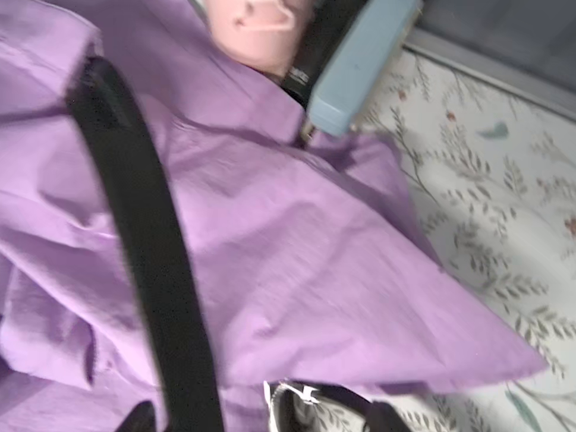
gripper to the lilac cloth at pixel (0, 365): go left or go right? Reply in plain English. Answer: The lateral correction needed for the lilac cloth at pixel (0, 365) is to the left.
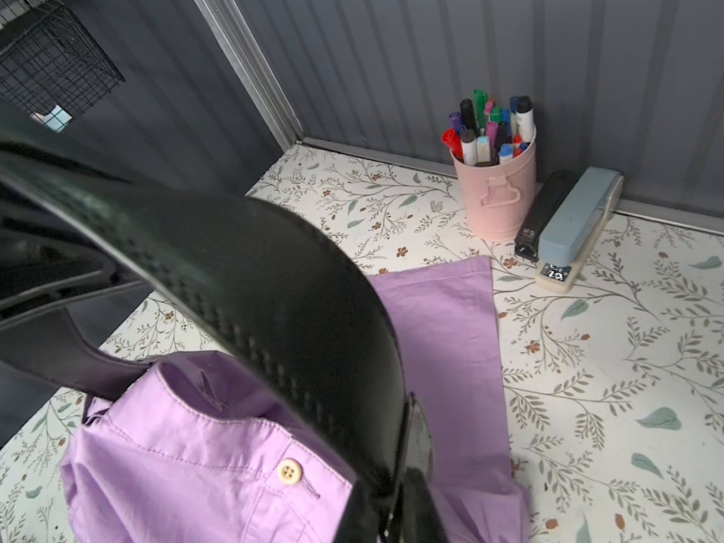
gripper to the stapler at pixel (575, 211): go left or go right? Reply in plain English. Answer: The lateral correction needed for the stapler at pixel (575, 211) is to the right.
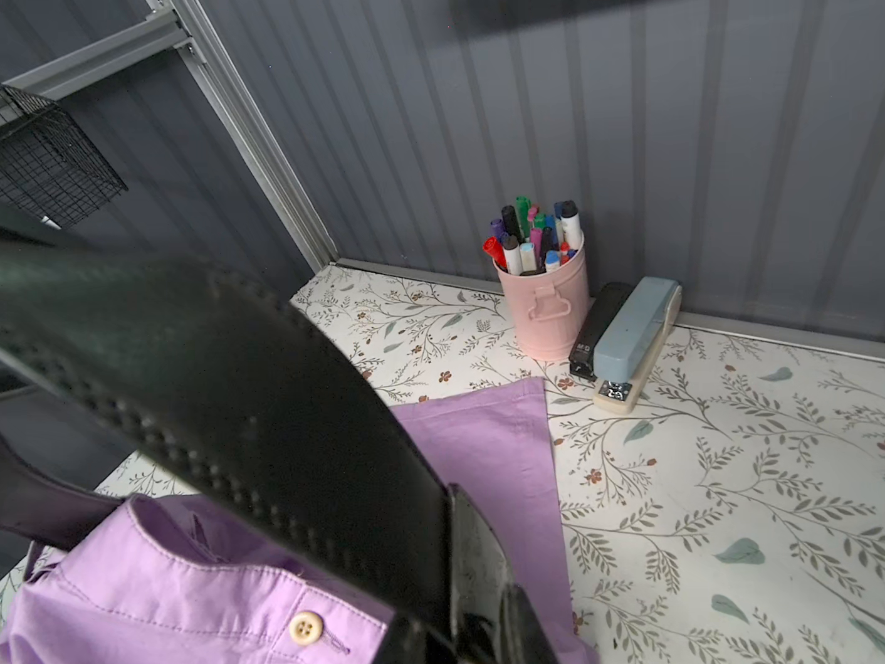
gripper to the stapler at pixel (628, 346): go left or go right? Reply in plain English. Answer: The lateral correction needed for the stapler at pixel (628, 346) is to the right.
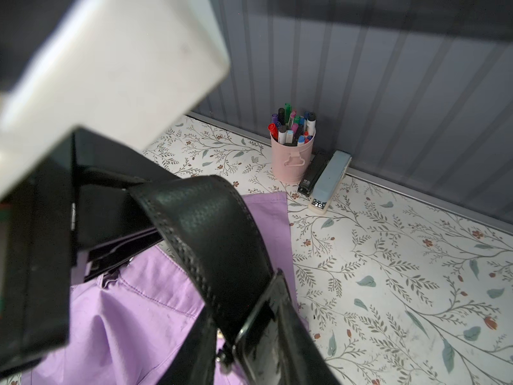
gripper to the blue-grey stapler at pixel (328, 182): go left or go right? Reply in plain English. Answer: The lateral correction needed for the blue-grey stapler at pixel (328, 182) is to the right.
